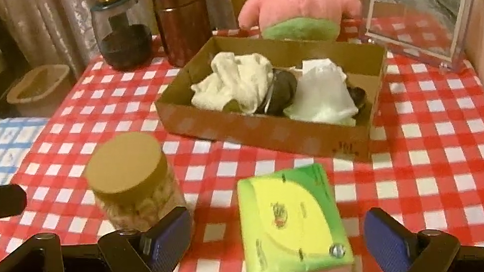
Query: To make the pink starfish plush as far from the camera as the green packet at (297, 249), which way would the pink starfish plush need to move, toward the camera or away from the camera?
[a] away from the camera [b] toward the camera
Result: b
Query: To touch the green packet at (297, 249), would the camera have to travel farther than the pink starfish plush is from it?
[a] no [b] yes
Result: a
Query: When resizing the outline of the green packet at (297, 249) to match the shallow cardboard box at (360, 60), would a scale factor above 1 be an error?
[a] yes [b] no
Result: b
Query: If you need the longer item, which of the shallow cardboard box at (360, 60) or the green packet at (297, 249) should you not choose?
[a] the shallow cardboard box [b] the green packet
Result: b
